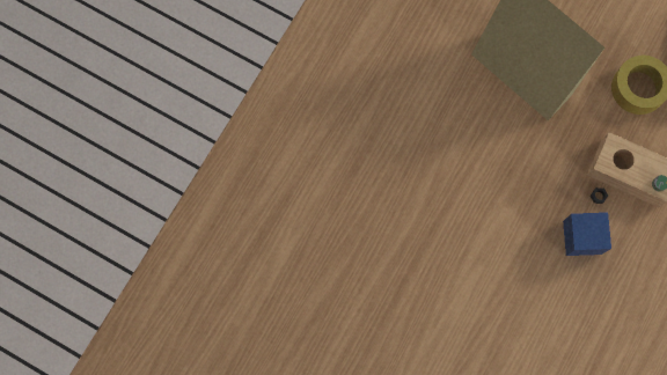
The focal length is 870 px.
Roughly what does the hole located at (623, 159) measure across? 1.9 cm
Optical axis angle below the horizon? 76°
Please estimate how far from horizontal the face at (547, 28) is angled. 74°
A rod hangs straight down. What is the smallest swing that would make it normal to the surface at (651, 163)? 0°
